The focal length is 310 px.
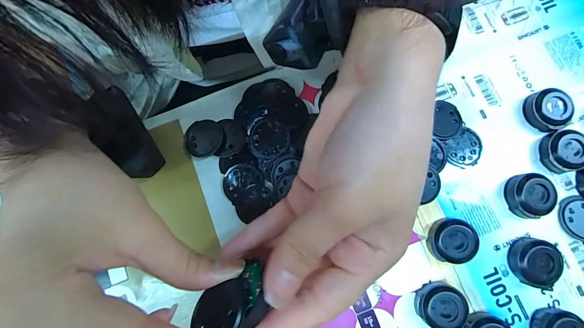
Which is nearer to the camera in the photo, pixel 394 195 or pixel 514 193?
pixel 394 195

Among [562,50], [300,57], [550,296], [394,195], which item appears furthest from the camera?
[562,50]

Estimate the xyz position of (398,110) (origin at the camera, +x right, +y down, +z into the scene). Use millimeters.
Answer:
(40, -20, 115)

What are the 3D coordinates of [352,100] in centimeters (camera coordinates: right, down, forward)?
(2.5, -2.7, 12.9)

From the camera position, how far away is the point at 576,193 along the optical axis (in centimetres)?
22.1

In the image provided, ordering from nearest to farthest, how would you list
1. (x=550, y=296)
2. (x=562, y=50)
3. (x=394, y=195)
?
(x=394, y=195) → (x=550, y=296) → (x=562, y=50)

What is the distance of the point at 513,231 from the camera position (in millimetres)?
216

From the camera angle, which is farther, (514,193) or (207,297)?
(514,193)

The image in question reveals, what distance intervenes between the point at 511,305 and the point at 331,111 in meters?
0.192

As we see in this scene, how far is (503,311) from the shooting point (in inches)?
8.23

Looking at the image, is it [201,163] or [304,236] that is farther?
[201,163]

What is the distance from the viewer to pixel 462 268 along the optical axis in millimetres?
213

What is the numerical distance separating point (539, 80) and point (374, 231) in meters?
0.216

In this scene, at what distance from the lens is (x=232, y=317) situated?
0.124 m

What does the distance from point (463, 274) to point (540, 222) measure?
0.212 ft

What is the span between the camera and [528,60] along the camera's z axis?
24.0cm

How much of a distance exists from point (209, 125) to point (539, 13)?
28.1 centimetres

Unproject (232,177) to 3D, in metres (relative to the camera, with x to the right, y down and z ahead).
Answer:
(-0.044, 0.010, 0.225)

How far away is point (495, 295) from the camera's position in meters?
0.210

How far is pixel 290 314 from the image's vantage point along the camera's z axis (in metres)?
0.123

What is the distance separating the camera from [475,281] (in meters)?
0.212

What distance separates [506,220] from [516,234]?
0.037 ft
